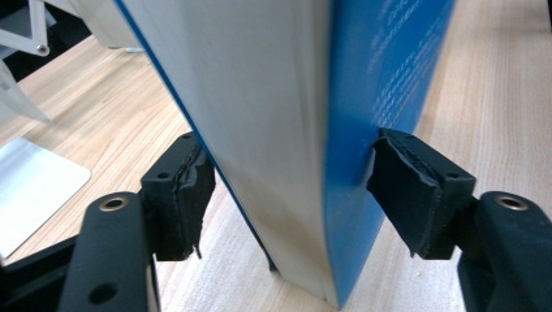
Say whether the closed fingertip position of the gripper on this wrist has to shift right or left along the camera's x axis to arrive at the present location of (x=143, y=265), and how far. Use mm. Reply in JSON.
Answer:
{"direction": "left", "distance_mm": 35}

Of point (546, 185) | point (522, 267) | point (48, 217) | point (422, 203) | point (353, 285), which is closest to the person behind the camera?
point (522, 267)

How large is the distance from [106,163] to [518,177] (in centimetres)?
32.3

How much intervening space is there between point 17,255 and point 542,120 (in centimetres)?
40.3

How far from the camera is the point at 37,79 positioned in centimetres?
38.6

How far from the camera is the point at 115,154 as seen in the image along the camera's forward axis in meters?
0.262

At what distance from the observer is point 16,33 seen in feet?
0.970

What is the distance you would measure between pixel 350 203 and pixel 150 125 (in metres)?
0.246

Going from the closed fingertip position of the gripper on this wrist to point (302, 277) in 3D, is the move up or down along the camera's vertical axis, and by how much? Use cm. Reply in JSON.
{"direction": "down", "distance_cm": 6.0}

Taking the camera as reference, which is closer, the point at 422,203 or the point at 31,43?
the point at 422,203

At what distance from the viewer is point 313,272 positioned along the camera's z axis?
127mm

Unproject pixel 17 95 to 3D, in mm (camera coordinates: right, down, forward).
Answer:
(-236, -56, 257)

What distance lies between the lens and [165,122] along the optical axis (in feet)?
0.917

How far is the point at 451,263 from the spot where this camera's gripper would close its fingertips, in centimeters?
11.6

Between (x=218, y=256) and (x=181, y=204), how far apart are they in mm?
118

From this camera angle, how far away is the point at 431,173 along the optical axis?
0.237 feet

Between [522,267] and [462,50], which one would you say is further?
[462,50]

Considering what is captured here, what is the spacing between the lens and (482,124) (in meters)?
0.217

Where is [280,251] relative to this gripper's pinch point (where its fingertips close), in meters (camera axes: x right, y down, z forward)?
(-0.008, 0.043, 0.021)

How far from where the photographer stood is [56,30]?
1.103 m

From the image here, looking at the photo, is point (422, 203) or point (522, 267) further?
point (422, 203)

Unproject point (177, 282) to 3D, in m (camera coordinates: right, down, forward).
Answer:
(-0.061, 0.079, 0.175)

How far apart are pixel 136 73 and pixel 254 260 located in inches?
11.58

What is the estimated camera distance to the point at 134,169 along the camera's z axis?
24.5 cm

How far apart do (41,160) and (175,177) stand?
10.96 inches

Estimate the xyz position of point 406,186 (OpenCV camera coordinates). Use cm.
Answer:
(3.6, 0.8, 7.8)

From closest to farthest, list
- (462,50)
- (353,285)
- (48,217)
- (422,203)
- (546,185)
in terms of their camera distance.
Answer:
(422,203) → (353,285) → (546,185) → (48,217) → (462,50)
